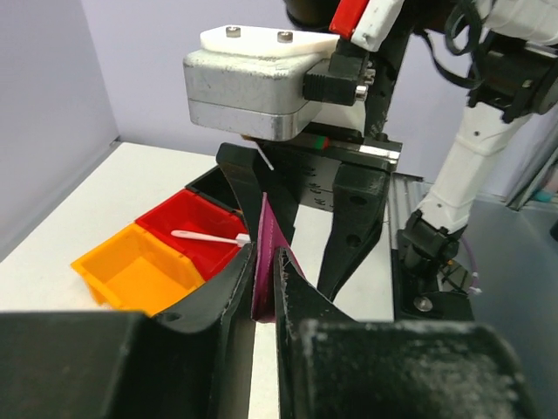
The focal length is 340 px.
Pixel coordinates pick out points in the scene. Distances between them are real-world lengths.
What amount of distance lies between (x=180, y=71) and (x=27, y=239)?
482 millimetres

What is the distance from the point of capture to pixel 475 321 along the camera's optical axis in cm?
57.9

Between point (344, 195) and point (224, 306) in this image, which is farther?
point (344, 195)

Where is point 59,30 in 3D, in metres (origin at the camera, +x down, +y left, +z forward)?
(-0.373, 0.445, 0.693)

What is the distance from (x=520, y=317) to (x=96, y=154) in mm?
996

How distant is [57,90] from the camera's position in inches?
28.21

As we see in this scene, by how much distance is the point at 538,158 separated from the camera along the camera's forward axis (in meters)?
0.730

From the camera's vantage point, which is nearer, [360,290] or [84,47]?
[360,290]

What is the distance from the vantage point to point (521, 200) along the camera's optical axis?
0.792m

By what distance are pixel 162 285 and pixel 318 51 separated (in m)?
0.554

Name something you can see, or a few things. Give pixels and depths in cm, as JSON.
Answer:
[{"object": "orange bin", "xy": [140, 271], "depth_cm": 61.1}, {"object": "white toothbrush", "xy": [207, 236], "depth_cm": 63.6}, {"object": "red bin", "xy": [187, 219], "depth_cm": 70.2}]

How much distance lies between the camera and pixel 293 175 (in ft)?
0.632

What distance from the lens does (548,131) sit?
0.709 m

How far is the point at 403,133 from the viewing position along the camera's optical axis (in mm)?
791

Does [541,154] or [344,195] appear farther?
[541,154]

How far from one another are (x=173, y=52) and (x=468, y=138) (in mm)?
643

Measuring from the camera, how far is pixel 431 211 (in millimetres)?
538

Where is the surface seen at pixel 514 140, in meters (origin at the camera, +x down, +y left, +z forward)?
(-0.159, -0.517, 0.738)
